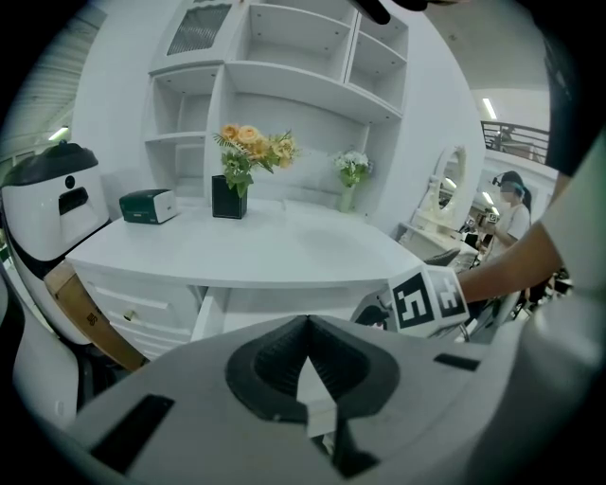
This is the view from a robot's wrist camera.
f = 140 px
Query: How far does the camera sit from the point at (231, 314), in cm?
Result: Its depth is about 27.0 cm.
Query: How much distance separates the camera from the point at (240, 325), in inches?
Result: Roughly 10.0 in.
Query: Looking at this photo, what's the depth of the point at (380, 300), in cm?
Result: About 18.2 cm.
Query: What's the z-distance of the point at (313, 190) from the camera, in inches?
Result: About 29.6 in from the camera.
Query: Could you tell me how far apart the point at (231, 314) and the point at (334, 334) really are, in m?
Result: Close to 0.279 m.
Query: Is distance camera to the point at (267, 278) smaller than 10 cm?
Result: No
